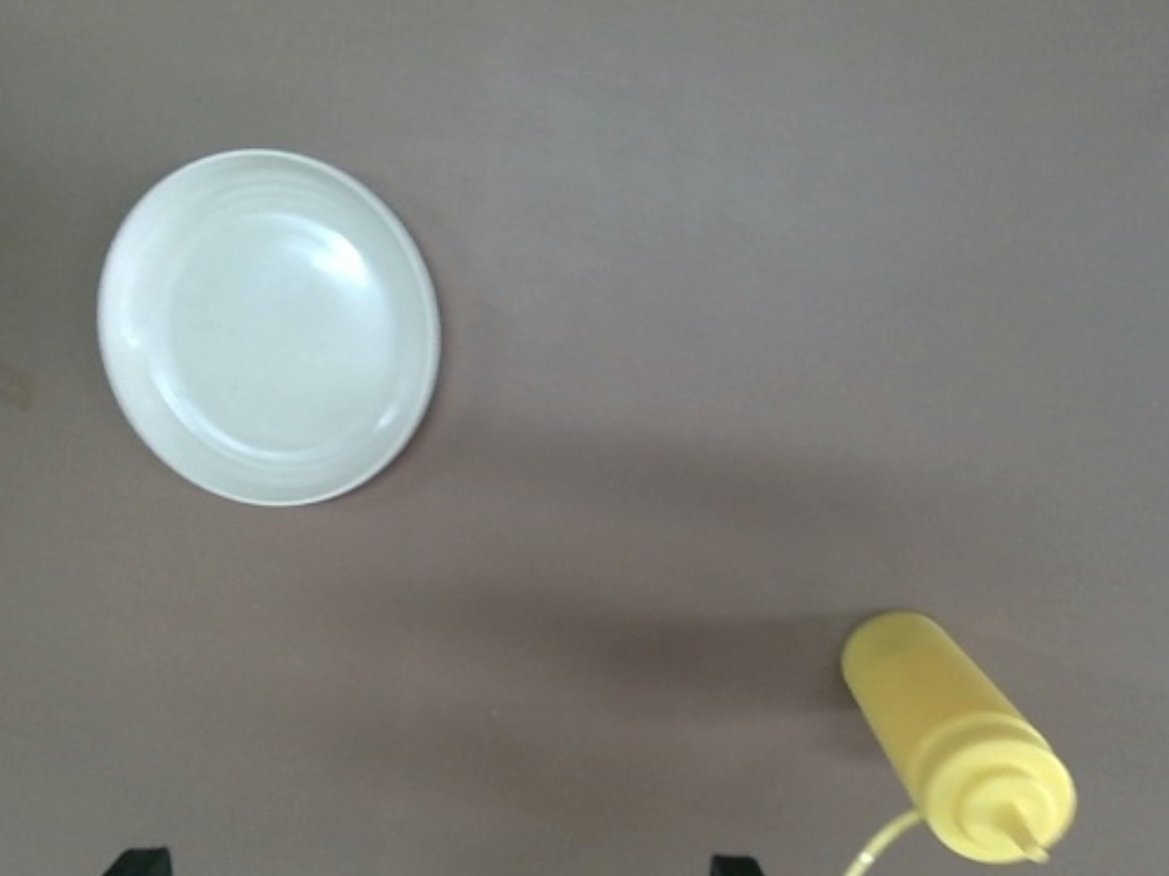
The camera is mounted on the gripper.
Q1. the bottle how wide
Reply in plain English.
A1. The bottle: about 6.4 cm.

